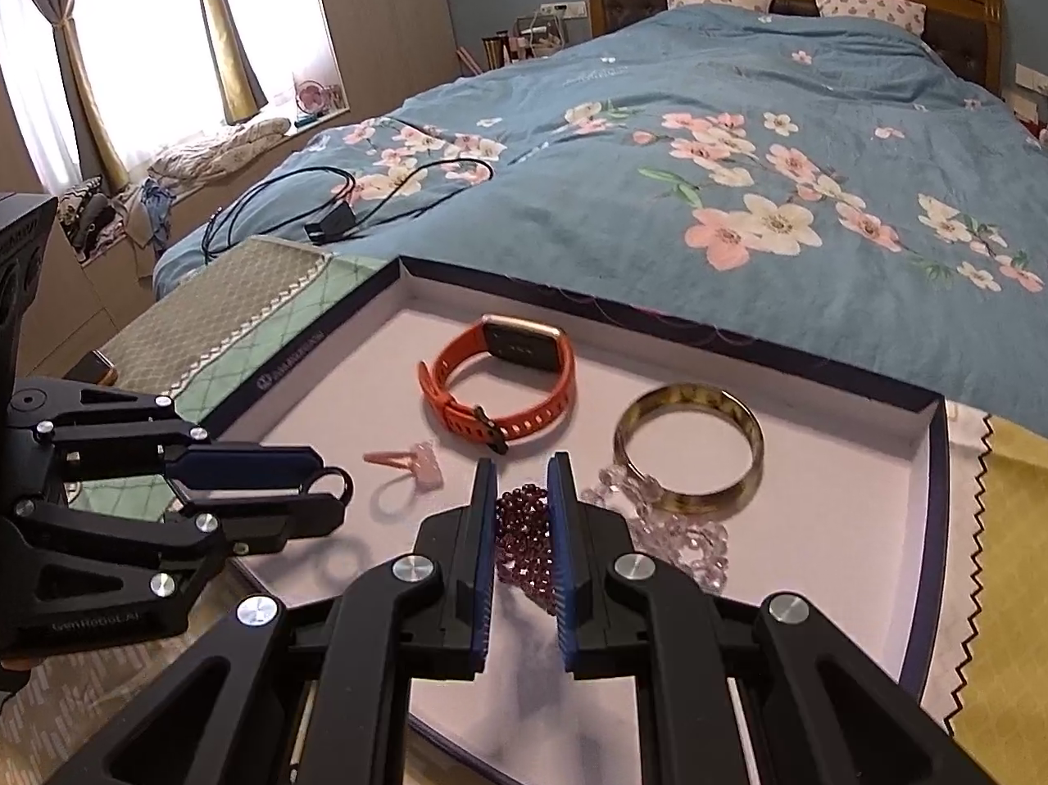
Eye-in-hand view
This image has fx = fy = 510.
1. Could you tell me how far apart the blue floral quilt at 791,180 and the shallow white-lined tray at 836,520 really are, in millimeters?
474 millimeters
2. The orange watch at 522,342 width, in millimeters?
66 millimeters
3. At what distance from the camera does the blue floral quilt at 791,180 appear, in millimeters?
500 millimeters
